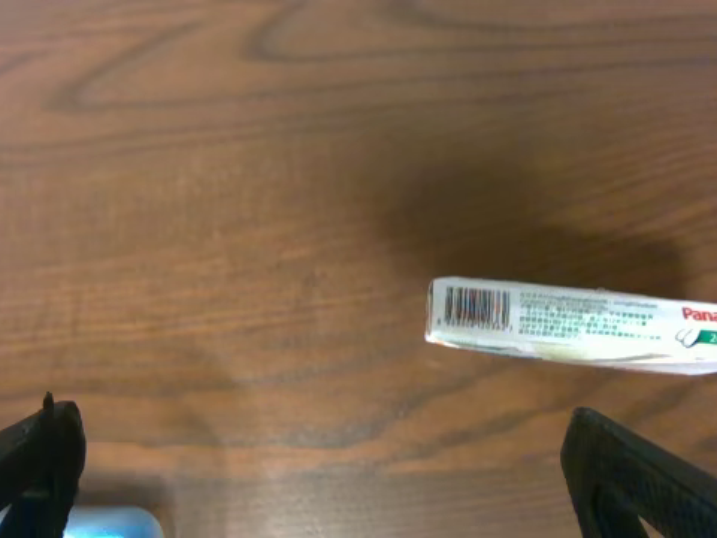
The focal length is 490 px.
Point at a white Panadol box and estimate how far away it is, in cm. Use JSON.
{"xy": [598, 328], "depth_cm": 18.9}
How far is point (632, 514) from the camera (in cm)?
8.0
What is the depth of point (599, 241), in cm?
24.8
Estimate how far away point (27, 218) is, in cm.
30.6
